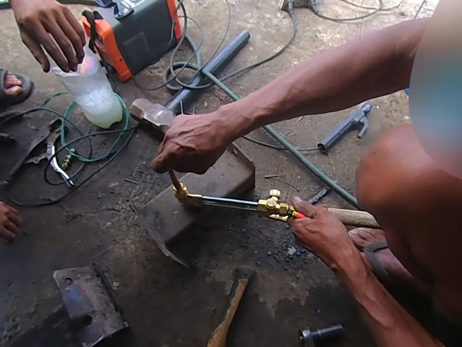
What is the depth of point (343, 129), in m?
0.638
